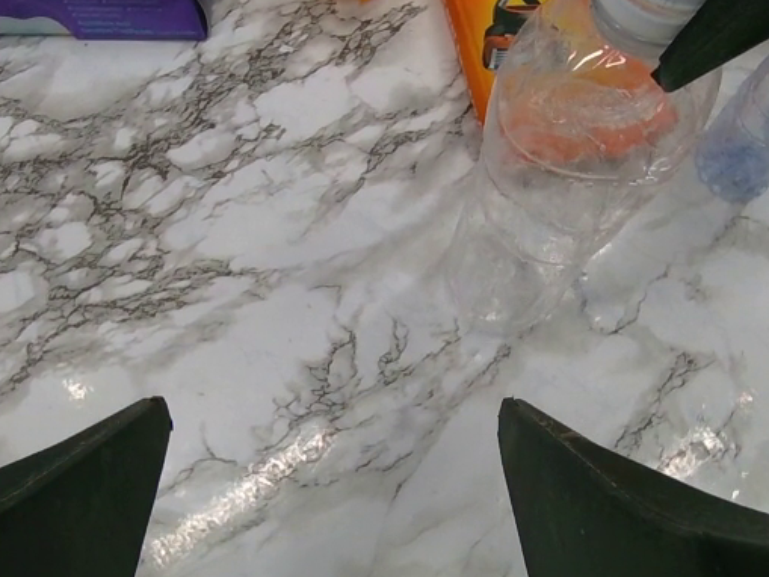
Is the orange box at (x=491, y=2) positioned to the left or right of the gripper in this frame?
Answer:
right
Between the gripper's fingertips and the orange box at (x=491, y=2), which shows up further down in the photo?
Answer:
the gripper's fingertips
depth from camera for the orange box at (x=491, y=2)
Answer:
approx. 34.4 cm
